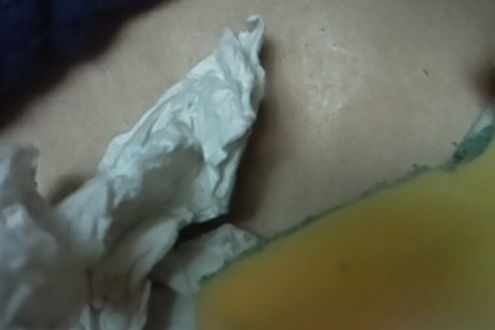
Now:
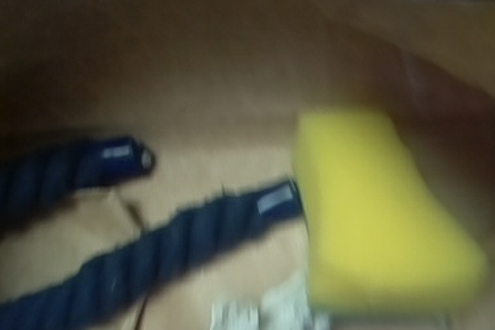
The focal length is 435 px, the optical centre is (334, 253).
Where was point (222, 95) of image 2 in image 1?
out of view
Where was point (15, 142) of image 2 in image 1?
out of view
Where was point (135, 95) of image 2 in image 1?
out of view
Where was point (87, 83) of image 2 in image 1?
out of view
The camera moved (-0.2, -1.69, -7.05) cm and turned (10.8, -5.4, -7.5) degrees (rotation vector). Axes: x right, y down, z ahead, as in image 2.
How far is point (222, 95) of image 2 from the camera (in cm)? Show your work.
In image 1: out of view, so can't triangulate
Estimated depth ≈ 13.6 cm
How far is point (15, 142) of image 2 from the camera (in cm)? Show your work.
In image 1: out of view, so can't triangulate
Estimated depth ≈ 14.0 cm
